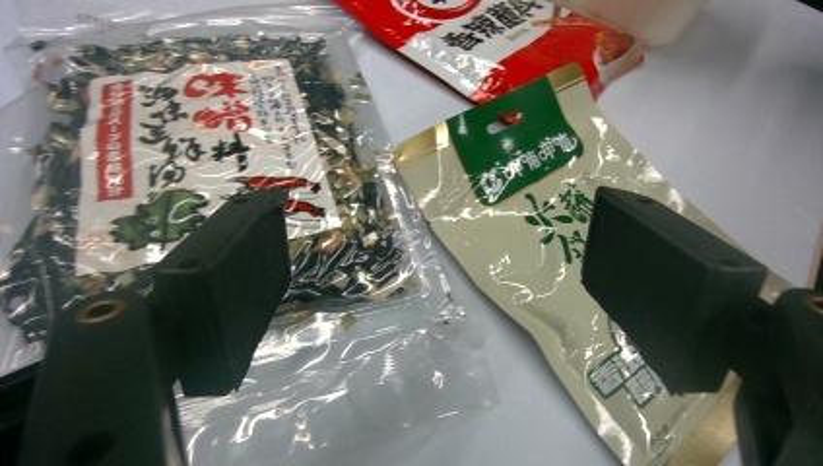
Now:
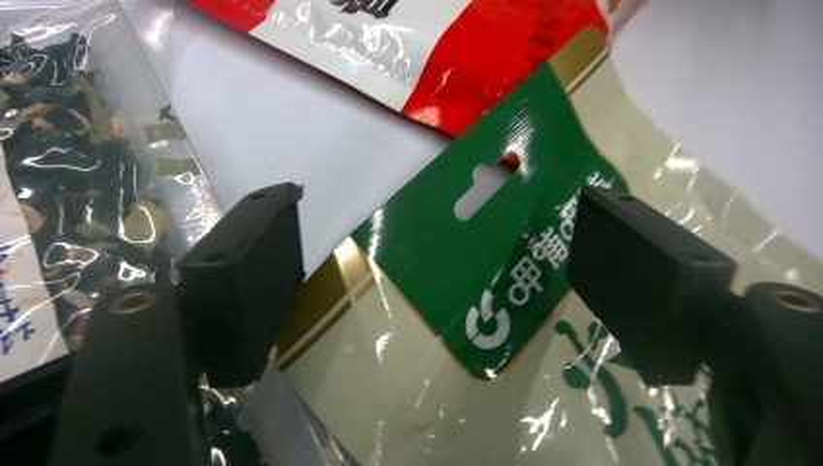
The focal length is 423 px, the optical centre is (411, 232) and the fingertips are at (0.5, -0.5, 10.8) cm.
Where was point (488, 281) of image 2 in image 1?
[496, 163]
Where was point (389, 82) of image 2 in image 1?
[465, 82]
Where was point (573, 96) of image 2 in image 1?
[558, 94]
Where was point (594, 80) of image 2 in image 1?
[573, 90]
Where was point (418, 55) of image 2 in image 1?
[483, 71]
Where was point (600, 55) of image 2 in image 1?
[579, 78]
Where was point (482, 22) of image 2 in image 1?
[523, 60]
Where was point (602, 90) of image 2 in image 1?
[578, 96]
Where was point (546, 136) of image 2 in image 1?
[538, 108]
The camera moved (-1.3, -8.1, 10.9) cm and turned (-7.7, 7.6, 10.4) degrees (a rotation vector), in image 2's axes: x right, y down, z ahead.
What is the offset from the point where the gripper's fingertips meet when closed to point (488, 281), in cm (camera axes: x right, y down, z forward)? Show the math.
In image 1: (496, 163)
Lens distortion: small
Without the rotation = (496, 163) rotated by (7.7, -7.6, -10.4) degrees = (422, 95)
Parallax in y = 95 − 281 = -186 px
Pixels from centre = 95 − 232 = -137 px
Depth = (focal length × move down − pixels from centre × move ahead) / parallax = (423 × (-8.1) − (-137) × 10.9) / (-186) = (-3426.3 − (-1493.3)) / (-186) = -1933 / (-186) = 10.4 cm
Right of the camera = (x − centre x) × depth / focal length = (488 − 411) × 10.4 / 423 = 1.9 cm
Down from the camera = (y − centre y) × depth / focal length = (281 − 232) × 10.4 / 423 = 1.2 cm
Offset = (right, down, depth) − fingertips = (1.9, 1.2, 10.4) − (0.5, -0.5, 10.8) = (1.4, 1.7, -0.4) cm
Would closing now pinch that exact spot? maybe
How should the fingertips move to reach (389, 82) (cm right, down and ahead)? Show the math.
In image 1: (465, 82)
Lens distortion: small
Without the rotation = (465, 82) rotated by (7.7, -7.6, -10.4) degrees = (376, 13)
Parallax in y = 13 − 82 = -69 px
Pixels from centre = 13 − 232 = -219 px
Depth = (focal length × move down − pixels from centre × move ahead) / parallax = (423 × (-8.1) − (-219) × 10.9) / (-69) = (-3426.3 − (-2387.1)) / (-69) = -1039.2 / (-69) = 15.1 cm
Right of the camera = (x − centre x) × depth / focal length = (389 − 411) × 15.1 / 423 = -0.8 cm
Down from the camera = (y − centre y) × depth / focal length = (82 − 232) × 15.1 / 423 = -5.4 cm
Offset = (right, down, depth) − fingertips = (-0.8, -5.4, 15.1) − (0.5, -0.5, 10.8) = (-1.3, -4.9, 4.3) cm
Would closing now pinch that exact spot? no
